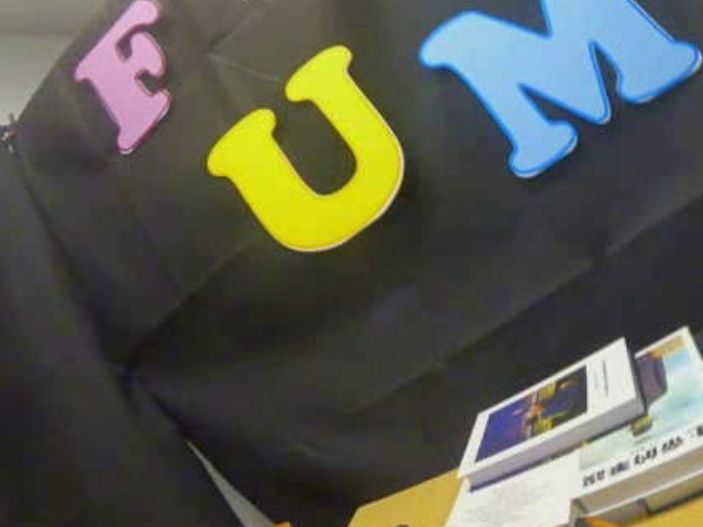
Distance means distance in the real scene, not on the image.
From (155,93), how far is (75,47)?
0.329m

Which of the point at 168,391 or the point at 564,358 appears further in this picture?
the point at 168,391

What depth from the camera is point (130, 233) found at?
1.050 metres

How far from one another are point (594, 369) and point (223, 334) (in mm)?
684

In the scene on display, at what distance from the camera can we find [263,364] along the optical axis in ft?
3.284

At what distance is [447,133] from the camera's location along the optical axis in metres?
0.795

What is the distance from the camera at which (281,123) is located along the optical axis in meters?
0.892

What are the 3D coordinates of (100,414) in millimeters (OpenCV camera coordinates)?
(-513, 326, 972)

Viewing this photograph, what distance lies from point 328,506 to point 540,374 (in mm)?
563

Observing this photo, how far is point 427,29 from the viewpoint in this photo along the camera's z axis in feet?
2.522

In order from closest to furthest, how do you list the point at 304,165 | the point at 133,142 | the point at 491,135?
the point at 491,135, the point at 304,165, the point at 133,142

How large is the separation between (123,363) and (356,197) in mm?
656

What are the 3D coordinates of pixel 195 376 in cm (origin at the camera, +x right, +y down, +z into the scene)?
(-32.6, 25.6, 106.6)

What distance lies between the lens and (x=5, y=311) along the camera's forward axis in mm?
940

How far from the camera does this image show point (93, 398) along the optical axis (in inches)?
38.75

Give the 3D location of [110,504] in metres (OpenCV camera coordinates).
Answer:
(-0.473, 0.493, 0.859)

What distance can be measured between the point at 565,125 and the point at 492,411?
47.6 cm

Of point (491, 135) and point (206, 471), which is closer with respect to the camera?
point (491, 135)

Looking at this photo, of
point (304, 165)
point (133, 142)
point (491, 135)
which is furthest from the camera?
point (133, 142)

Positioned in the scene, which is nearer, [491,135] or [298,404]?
[491,135]

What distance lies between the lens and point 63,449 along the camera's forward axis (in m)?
0.864

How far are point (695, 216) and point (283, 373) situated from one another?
764 millimetres

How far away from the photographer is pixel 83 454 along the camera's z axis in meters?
0.890
